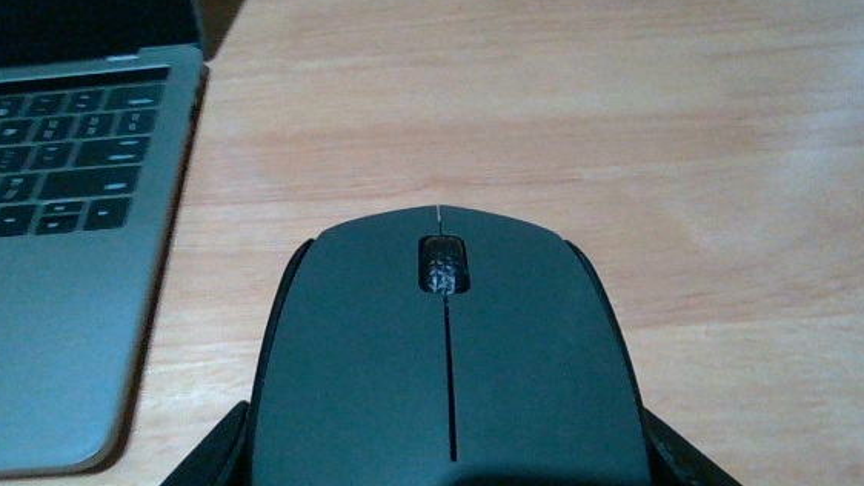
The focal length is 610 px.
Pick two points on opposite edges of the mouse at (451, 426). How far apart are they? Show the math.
True span ≈ 5.5 cm
Opposite edges: (249, 426), (644, 426)
Span in pixels = 644 - 249 = 395 px
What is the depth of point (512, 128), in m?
0.259
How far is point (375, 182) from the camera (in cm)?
24.7
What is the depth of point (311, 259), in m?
0.105
